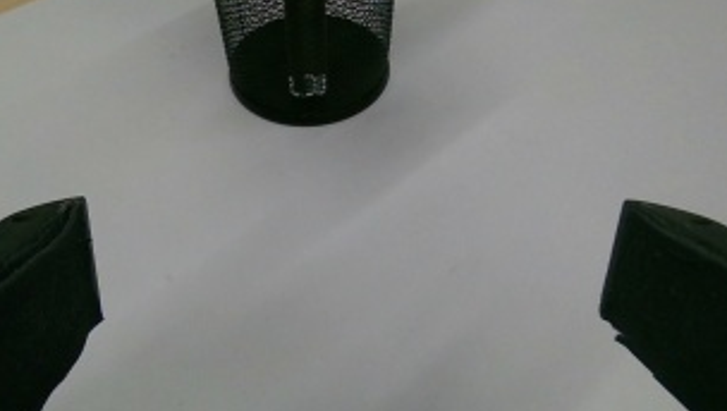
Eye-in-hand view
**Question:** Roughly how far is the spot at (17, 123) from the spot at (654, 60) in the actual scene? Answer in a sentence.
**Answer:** They're about 12.9 in apart.

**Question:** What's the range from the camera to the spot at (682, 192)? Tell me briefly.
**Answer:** Maybe 9.2 in.

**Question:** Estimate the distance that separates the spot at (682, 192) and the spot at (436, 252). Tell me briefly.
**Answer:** About 4.4 in.

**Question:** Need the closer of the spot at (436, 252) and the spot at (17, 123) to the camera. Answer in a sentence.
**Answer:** It looks like the spot at (436, 252) is nearer.

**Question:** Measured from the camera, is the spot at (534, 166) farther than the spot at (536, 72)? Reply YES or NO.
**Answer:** NO

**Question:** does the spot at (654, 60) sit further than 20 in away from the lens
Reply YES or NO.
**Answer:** NO

